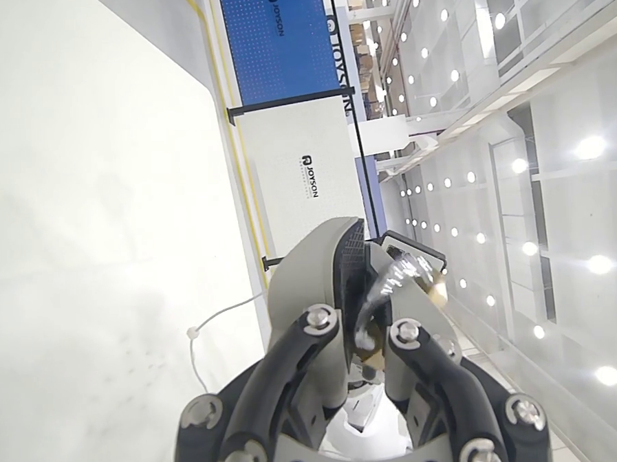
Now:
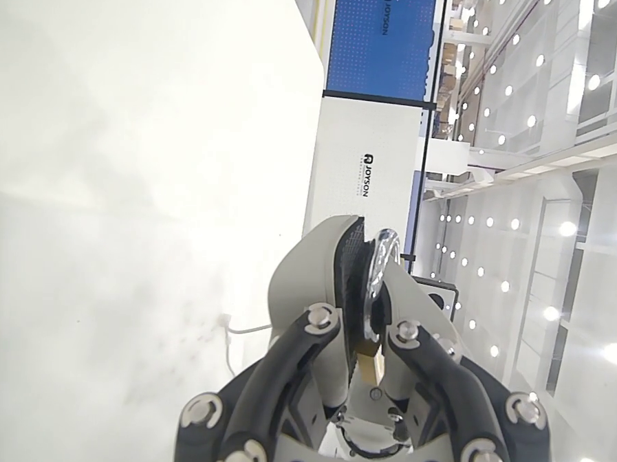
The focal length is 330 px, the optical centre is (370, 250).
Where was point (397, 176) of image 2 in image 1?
[341, 168]
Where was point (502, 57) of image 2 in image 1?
[408, 22]
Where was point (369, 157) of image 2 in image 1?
[307, 158]
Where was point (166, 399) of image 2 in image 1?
[134, 426]
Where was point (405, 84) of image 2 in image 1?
[319, 77]
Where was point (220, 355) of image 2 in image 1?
[182, 375]
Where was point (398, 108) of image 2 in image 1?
[318, 103]
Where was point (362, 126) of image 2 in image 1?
[291, 131]
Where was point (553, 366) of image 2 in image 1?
[547, 296]
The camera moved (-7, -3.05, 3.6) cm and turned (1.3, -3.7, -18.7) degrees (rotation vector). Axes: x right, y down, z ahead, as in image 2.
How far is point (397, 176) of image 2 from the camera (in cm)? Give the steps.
Match in image 1: (341, 168)
Lens distortion: small
With the camera's turn undone = (341, 168) rotated by (-1.3, 3.7, 18.7) degrees = (389, 174)
Parallax in x = 389 - 397 = -8 px, too small to triangulate
Depth ~ 300.2 cm
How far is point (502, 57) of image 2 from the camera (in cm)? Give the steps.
Match in image 1: (408, 22)
Lens distortion: small
With the camera's turn undone = (408, 22) rotated by (-1.3, 3.7, 18.7) degrees = (499, 57)
Parallax in x = 499 - 502 = -3 px, too small to triangulate
Depth ~ 734.3 cm
